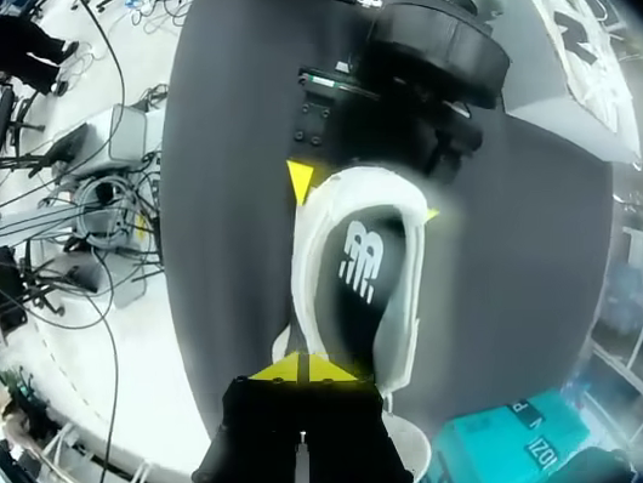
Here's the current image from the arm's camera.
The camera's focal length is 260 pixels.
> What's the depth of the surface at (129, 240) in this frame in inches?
approx. 32.4 in
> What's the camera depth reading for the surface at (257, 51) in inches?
approx. 7.8 in
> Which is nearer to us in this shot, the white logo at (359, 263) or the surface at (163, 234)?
the white logo at (359, 263)
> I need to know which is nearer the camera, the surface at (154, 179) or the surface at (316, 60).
the surface at (316, 60)
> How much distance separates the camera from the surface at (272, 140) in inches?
approx. 8.5 in
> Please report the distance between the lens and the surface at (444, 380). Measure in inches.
approx. 10.5 in
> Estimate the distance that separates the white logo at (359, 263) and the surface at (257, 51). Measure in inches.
approx. 8.9 in
